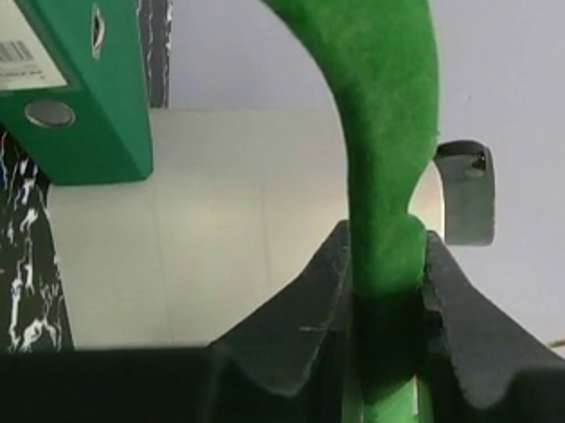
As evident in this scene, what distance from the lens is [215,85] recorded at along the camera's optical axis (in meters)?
0.869

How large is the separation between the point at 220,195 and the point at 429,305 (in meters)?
0.410

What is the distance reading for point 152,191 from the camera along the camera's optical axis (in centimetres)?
51.8

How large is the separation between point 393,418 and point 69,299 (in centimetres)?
46.0

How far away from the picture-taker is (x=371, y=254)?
0.111 meters

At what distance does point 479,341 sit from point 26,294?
46.3 centimetres

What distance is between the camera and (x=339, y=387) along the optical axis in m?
0.095

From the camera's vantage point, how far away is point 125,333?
563mm

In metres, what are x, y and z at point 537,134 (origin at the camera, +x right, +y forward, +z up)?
(0.305, 0.806, 0.092)

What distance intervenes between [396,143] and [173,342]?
48.4 centimetres

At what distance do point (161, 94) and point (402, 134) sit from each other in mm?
697

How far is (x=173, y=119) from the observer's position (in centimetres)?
64.1

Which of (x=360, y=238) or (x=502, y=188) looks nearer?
(x=360, y=238)

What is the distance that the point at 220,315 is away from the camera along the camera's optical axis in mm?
541

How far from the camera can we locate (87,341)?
572 mm

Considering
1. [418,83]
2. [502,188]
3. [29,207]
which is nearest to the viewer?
[418,83]

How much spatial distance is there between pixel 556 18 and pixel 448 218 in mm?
378

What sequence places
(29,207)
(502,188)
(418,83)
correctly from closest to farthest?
(418,83) → (29,207) → (502,188)

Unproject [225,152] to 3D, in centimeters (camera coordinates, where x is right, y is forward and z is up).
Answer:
(-4.2, 55.2, 4.6)

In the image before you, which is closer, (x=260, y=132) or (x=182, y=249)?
(x=182, y=249)

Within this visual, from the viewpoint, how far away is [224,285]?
20.87 inches

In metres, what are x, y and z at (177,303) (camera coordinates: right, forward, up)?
(-0.075, 0.544, -0.066)
